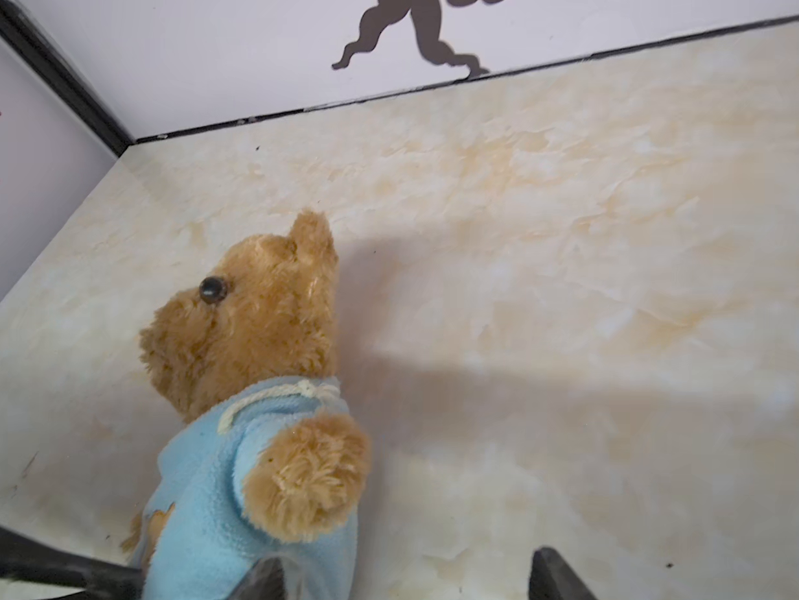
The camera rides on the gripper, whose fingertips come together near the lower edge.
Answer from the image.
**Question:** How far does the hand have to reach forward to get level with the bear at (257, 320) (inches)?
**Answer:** 5.9 inches

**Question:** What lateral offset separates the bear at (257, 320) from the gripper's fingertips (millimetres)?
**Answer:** left 76 millimetres

